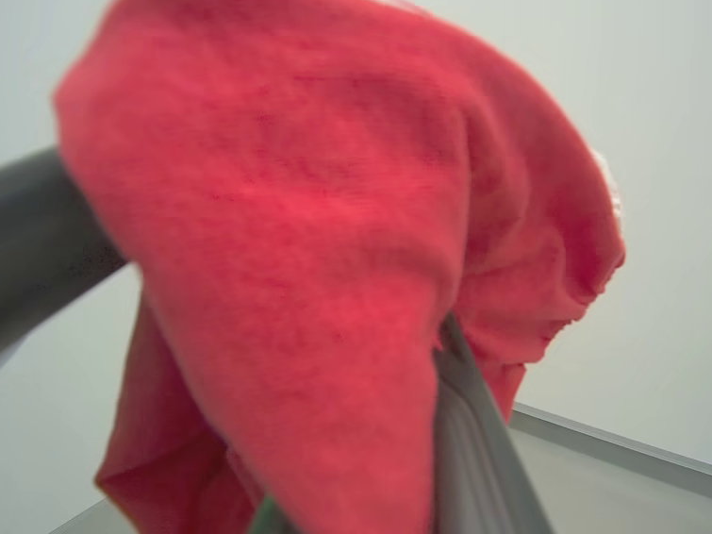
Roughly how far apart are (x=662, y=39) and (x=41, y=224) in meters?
0.79

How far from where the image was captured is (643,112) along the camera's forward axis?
2.127 feet

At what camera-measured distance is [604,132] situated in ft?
2.25

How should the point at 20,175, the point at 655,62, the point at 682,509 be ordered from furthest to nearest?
the point at 682,509
the point at 655,62
the point at 20,175

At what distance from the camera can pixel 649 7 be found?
606 mm

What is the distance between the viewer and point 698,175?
2.064ft

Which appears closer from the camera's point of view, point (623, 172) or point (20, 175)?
point (20, 175)

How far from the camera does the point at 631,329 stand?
29.16 inches

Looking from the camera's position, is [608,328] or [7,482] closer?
[7,482]

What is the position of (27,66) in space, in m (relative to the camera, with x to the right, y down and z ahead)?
(-0.403, -0.246, 0.567)

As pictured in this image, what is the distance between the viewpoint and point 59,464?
692 millimetres

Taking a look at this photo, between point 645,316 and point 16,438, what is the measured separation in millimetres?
953

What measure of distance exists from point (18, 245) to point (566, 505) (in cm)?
88.8

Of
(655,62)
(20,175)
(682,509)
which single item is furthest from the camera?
(682,509)

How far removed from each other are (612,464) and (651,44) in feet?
2.37

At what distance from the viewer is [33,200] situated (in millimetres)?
67

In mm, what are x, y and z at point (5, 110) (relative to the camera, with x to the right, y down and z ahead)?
(-423, -188, 560)

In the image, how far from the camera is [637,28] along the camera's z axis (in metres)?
0.62

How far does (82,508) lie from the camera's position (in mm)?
732

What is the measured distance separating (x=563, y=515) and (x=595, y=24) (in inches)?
30.50

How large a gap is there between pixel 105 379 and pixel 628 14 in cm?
94.0

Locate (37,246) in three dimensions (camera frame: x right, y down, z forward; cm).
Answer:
(-4.6, -0.3, 6.8)
